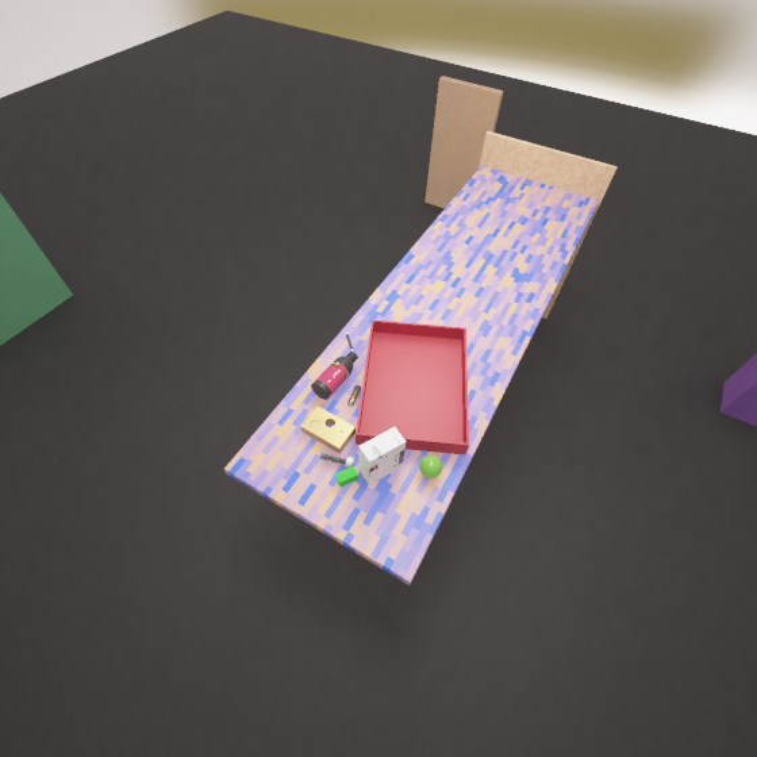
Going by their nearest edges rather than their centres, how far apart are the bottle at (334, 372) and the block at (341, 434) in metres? 0.04 m
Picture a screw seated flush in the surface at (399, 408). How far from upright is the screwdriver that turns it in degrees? 0°
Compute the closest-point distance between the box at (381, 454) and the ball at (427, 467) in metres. 0.04 m
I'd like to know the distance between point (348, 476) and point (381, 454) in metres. 0.13 m
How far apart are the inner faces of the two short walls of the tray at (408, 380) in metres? 0.38 m
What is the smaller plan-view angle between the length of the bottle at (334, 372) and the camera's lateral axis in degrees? 56°
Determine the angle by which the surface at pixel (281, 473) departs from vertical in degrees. 90°
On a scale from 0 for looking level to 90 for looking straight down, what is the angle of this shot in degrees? 54°
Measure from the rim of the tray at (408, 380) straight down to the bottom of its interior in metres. 0.05 m
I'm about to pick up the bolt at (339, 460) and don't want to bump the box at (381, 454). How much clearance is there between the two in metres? 0.02 m
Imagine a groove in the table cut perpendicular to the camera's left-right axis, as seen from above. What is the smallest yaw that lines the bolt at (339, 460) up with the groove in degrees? 78°
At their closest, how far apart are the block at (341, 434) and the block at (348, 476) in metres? 0.06 m
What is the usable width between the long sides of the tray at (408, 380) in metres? 0.27 m
